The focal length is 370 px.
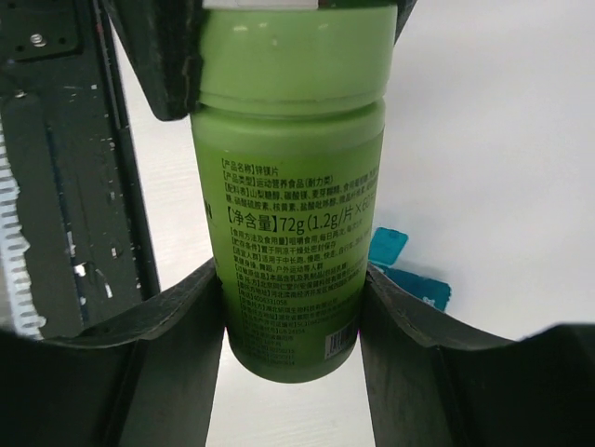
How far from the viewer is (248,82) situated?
0.07m

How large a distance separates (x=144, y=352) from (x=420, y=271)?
1.043 ft

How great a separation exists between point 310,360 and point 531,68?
0.37 metres

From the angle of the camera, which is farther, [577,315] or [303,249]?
[577,315]

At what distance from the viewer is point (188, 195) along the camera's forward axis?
13.72 inches

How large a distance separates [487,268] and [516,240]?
0.126 feet

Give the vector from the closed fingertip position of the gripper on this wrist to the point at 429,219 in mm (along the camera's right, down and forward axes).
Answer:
(128, -22, 198)

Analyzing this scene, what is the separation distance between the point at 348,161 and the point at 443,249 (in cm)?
30.1

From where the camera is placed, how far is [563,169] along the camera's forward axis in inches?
13.61

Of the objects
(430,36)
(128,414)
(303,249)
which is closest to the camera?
(128,414)

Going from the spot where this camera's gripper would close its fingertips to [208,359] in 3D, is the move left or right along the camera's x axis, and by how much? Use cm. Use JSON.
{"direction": "left", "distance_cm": 2.5}

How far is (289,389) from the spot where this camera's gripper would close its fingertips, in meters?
0.25

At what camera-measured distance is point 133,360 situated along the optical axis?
0.208 feet

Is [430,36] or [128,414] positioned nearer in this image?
[128,414]

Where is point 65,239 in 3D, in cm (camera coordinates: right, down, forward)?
(-22.4, 1.6, 34.7)

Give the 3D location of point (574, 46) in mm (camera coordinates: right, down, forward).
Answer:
(262, -168, 343)

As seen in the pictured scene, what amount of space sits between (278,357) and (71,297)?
0.32 meters

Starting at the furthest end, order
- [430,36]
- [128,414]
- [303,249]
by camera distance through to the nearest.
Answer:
1. [430,36]
2. [303,249]
3. [128,414]

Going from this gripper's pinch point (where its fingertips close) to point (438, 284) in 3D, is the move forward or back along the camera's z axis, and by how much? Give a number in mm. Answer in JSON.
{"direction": "forward", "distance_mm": 179}

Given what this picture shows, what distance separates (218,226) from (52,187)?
334mm

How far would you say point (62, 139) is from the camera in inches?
13.61

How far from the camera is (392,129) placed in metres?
0.35

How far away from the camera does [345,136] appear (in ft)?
0.25

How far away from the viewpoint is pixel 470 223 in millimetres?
348

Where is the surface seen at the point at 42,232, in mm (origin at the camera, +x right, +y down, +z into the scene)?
(-247, 9, 346)

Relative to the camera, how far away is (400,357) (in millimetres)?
83

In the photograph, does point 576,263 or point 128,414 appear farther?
point 576,263
